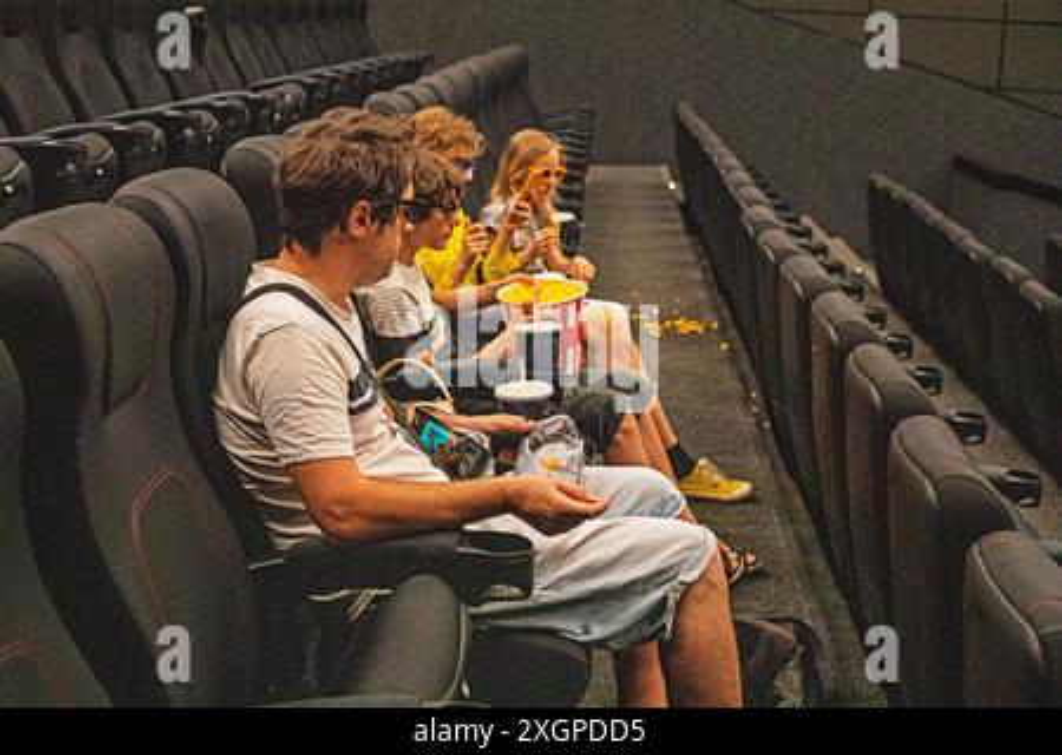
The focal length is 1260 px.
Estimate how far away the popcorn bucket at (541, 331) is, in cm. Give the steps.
Edges: (541, 274), (542, 381)
True size: about 25.0 cm
Size in the image = sqrt((542 - 541)^2 + (381 - 274)^2) = 107 px
Depth = focal length * true size / size in the image = 1260 * 25.0 / 107 = 294.4 cm
